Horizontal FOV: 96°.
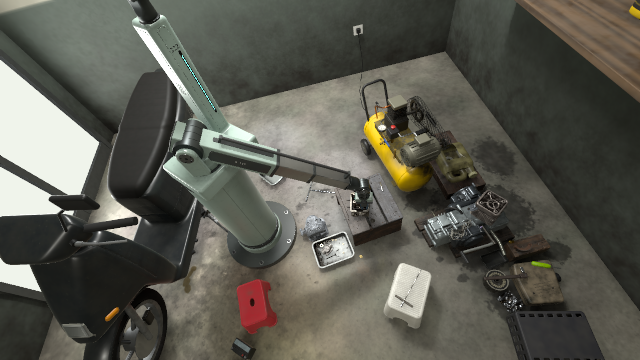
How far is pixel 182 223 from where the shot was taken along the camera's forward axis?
1.812m

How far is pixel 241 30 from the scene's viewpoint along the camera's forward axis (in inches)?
90.23

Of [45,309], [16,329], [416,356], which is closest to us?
[416,356]

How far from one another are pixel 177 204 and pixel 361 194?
108.1 centimetres

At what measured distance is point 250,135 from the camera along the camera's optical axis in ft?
4.301

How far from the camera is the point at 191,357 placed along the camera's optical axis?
1646 millimetres

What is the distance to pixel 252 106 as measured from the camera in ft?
9.106

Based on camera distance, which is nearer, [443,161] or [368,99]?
[443,161]

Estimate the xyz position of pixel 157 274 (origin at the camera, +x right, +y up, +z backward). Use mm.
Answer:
(-780, -453, -1396)

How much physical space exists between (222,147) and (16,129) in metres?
1.854

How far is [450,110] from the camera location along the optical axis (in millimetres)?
2343

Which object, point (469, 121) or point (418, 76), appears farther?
point (418, 76)

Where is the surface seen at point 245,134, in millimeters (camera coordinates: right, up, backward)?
(-338, 206, -1320)

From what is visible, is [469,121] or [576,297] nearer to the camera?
[576,297]

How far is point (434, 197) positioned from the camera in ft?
6.382

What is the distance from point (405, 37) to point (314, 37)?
0.817 meters

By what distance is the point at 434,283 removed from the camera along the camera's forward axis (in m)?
1.652

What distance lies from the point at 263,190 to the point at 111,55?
1603mm

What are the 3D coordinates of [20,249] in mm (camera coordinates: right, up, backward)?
(-1000, -232, -971)

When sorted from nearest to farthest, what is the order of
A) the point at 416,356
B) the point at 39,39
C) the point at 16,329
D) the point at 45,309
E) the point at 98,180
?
the point at 416,356, the point at 16,329, the point at 45,309, the point at 39,39, the point at 98,180

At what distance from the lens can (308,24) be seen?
7.680 ft

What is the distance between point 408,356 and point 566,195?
1308mm

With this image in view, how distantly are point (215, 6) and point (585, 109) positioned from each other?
238.2 cm
